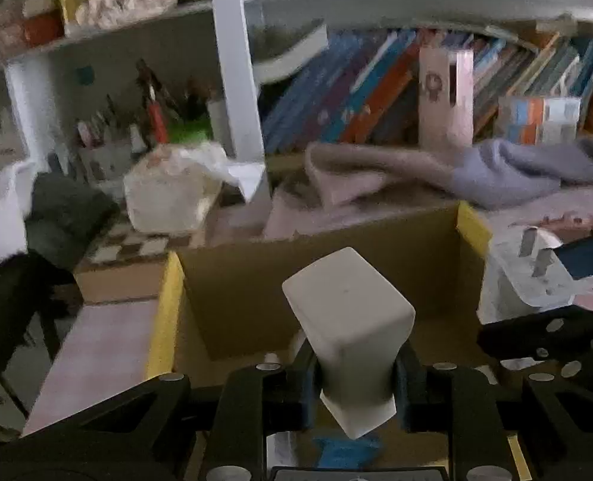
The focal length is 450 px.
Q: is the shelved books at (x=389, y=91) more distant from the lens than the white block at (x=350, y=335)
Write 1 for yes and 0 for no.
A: 1
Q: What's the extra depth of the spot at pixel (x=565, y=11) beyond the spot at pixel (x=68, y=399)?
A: 35.8 centimeters
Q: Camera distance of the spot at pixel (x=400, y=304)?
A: 12.3 centimeters
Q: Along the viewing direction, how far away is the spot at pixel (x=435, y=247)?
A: 35.9 centimeters
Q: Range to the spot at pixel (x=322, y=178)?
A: 58.0 centimeters
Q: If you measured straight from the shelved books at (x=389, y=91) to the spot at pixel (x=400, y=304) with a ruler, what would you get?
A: 62.8 centimeters
